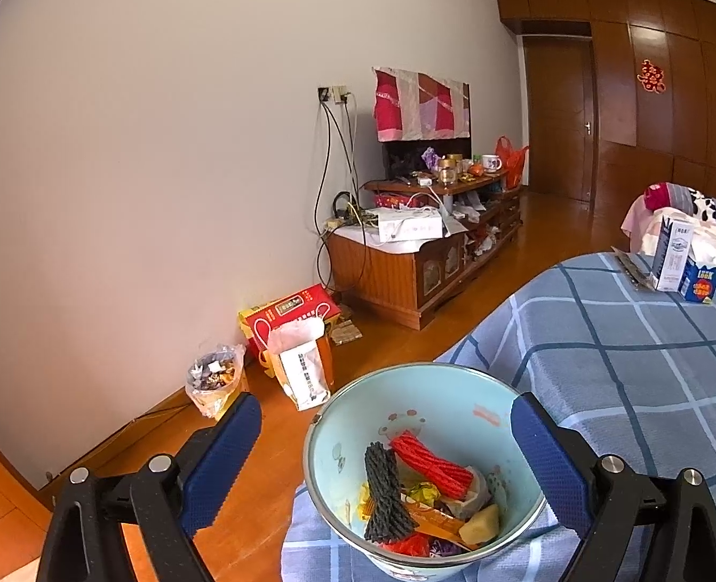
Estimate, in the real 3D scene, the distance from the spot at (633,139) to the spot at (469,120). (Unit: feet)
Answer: roughly 6.4 feet
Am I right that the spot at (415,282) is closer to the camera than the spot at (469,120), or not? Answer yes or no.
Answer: yes
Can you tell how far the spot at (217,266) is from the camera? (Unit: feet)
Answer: Estimated at 3.9 feet.
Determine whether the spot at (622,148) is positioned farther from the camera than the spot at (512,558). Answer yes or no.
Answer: yes
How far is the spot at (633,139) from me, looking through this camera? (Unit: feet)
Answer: It's 6.9 feet away.
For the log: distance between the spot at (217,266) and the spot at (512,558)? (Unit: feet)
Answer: It comes to 4.1 feet.
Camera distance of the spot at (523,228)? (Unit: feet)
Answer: Approximately 8.2 feet.
